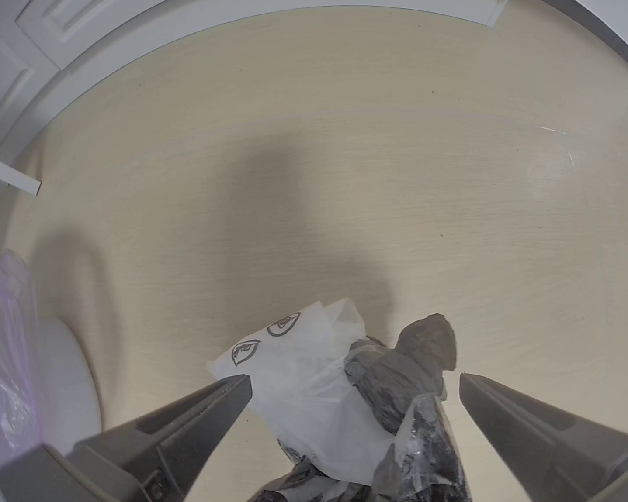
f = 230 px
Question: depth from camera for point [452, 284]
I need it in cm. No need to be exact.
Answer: 17 cm

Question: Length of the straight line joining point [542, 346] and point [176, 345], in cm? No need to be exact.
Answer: 35 cm

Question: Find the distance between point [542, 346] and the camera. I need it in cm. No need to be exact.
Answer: 14 cm

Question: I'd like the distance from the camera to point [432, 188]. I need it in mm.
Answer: 185 mm

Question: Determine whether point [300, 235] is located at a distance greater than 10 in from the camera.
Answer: no

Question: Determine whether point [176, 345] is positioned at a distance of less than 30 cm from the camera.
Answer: yes

